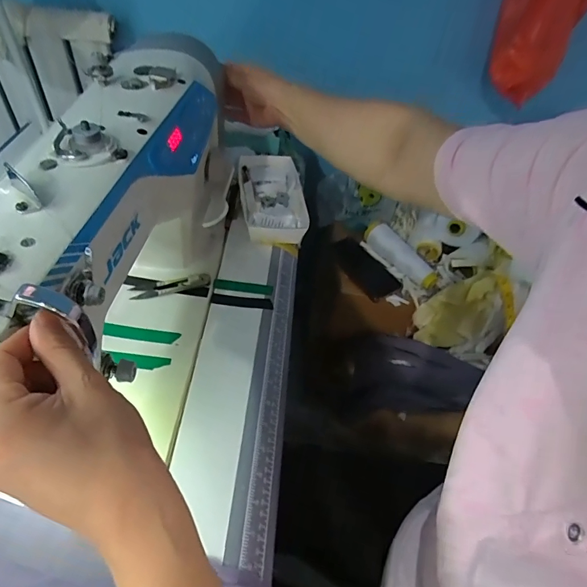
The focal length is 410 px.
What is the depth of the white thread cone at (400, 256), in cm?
82.3
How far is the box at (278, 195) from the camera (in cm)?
64.4
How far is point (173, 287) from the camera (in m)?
0.534
